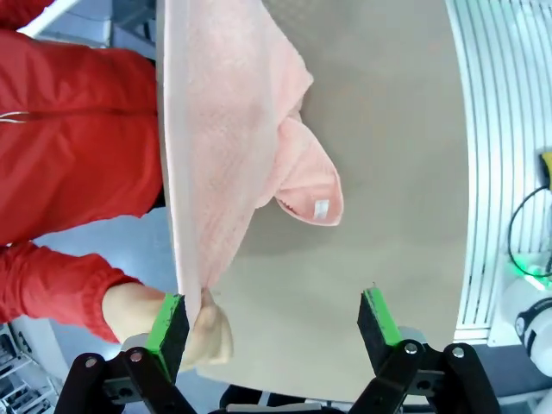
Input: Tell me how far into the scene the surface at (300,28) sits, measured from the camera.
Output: Approximately 49.7 cm.
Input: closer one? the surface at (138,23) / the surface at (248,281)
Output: Pretty sure it's the surface at (248,281).
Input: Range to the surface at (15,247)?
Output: I'd say 38.6 cm.
